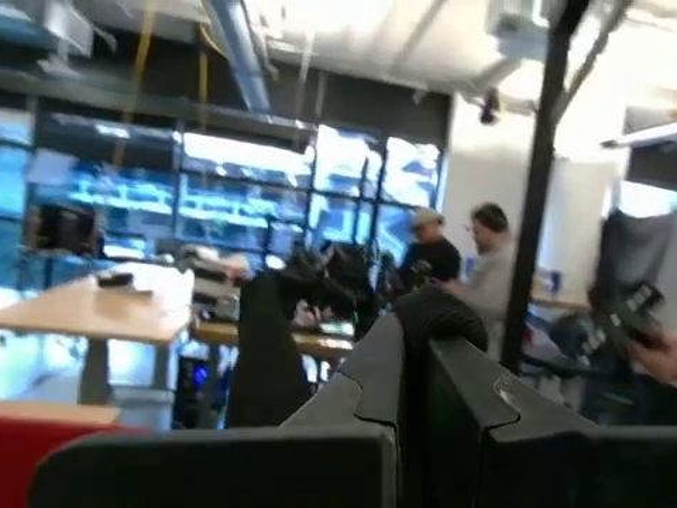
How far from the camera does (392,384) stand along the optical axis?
0.070 metres

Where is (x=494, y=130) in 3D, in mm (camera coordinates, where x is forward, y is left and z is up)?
(4189, -1460, 1155)

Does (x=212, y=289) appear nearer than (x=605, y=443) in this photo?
No

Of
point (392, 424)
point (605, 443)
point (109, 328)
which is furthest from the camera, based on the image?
point (109, 328)

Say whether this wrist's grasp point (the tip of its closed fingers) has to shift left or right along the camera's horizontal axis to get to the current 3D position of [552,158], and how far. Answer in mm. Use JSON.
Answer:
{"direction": "right", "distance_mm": 360}

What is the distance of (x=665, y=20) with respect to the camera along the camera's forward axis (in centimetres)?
243.9

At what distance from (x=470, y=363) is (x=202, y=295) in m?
2.252

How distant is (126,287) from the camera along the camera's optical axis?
2.385m

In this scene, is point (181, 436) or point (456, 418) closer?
point (181, 436)

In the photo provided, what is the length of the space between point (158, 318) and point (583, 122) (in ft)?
10.414

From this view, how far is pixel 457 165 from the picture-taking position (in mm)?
4208

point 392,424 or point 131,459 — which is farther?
point 392,424

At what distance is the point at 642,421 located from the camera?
7.847ft

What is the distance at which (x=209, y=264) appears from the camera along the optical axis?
7.349 ft

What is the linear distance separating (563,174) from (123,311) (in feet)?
10.287

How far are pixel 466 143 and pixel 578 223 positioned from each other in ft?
4.333

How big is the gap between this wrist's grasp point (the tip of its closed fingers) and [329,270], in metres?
0.722

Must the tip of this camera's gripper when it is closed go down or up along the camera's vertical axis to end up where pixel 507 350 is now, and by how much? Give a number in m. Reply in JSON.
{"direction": "down", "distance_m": 0.157}

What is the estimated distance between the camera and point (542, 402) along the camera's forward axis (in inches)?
2.46

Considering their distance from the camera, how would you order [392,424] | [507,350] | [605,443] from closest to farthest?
[605,443]
[392,424]
[507,350]

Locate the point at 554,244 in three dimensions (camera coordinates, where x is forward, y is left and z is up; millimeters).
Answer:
(3401, -1665, 70)

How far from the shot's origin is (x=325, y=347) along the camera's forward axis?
2.027 m

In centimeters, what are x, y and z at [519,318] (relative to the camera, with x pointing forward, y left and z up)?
(79.8, -32.5, -11.5)

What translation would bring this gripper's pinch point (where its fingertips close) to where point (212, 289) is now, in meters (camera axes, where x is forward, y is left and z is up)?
(2.110, 0.615, -0.152)

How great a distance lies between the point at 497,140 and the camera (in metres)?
4.181

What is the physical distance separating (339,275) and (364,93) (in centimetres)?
386.8
